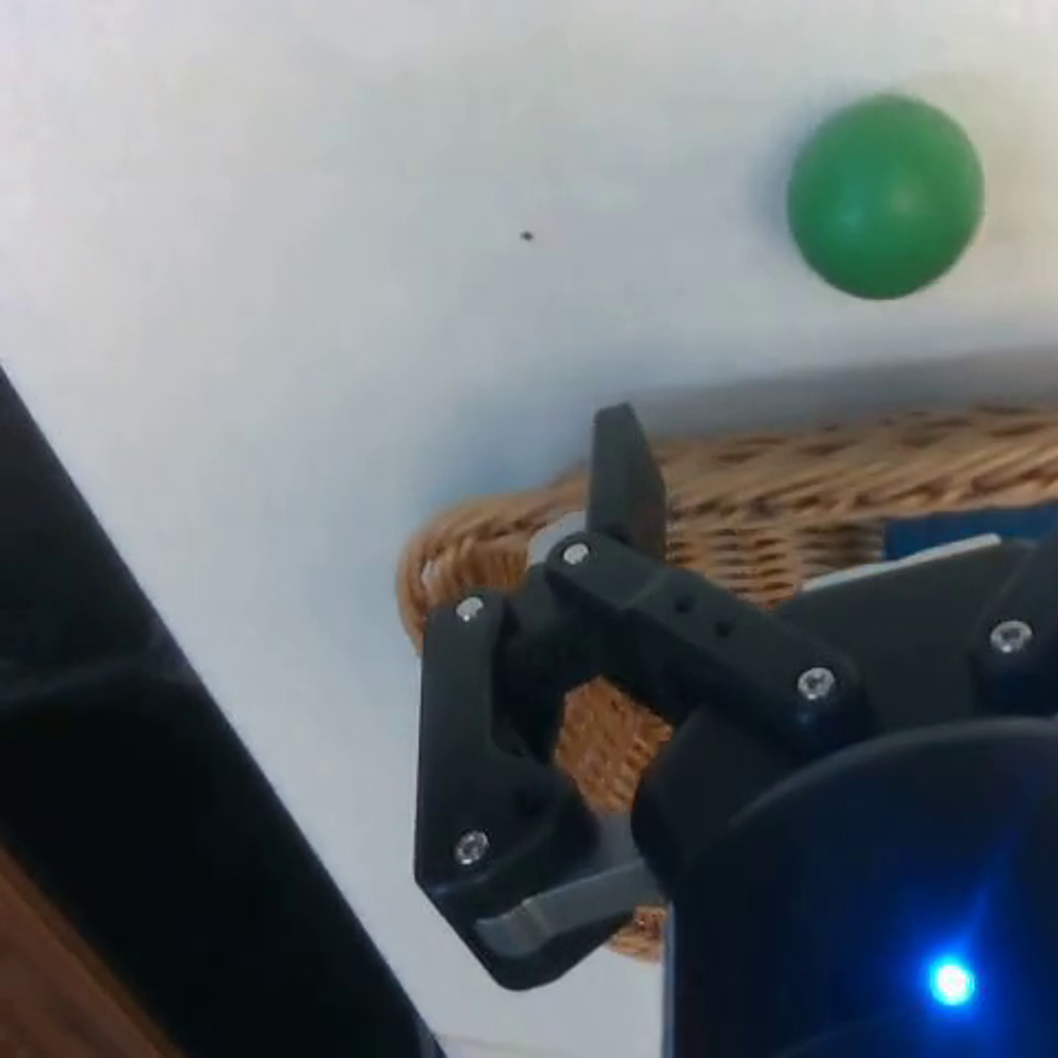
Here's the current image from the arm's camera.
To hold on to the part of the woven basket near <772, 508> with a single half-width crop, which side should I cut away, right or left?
Left
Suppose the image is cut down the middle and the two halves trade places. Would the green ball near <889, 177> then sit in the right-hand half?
No
